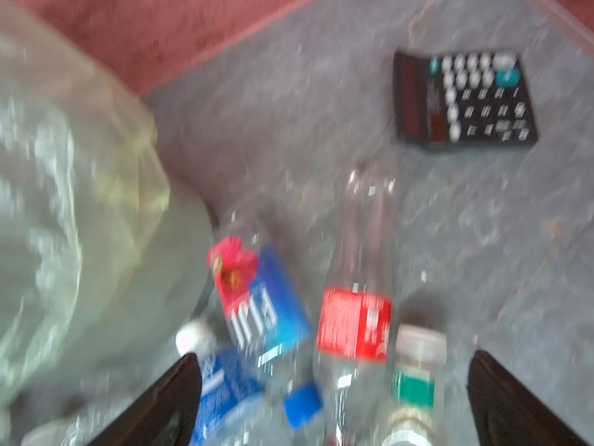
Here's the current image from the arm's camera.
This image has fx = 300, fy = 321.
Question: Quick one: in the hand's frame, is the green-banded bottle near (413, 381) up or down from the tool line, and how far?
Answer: Down: 13.3 cm

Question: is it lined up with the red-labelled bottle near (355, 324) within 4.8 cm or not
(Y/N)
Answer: N

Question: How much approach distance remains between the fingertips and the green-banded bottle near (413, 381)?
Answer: 8.7 cm

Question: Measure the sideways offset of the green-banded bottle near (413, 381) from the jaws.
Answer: Right: 6.2 cm

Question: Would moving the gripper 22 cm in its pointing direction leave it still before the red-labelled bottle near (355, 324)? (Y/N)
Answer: N

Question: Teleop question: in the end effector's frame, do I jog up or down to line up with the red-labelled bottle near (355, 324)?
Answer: Down

